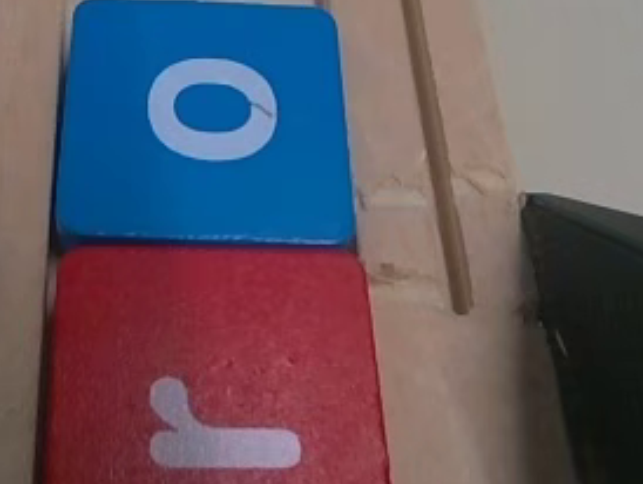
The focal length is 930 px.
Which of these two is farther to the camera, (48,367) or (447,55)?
(447,55)

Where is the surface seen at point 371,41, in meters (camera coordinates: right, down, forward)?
(0.006, -0.025, 0.117)

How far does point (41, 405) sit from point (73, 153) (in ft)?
0.09

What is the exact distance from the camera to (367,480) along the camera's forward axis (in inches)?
3.41

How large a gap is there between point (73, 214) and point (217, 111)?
20 mm

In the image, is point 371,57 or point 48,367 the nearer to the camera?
point 48,367

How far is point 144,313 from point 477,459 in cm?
3.5

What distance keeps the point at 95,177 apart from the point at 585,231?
0.05m

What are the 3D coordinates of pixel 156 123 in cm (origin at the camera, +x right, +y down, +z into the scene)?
(-1.8, -1.3, 9.9)

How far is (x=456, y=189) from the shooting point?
108 millimetres

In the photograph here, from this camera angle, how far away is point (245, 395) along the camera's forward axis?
88mm

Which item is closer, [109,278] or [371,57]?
[109,278]

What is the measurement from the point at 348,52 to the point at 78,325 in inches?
1.95

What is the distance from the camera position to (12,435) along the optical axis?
0.284 ft

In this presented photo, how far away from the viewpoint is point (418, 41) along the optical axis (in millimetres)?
119

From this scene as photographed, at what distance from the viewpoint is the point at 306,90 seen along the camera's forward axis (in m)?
0.10

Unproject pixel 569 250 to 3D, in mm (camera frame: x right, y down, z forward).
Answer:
(24, 1, 98)

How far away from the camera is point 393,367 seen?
0.10 meters

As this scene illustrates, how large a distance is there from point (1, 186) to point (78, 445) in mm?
32

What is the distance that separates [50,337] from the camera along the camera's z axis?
0.09 m

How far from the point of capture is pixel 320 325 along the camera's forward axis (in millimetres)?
93
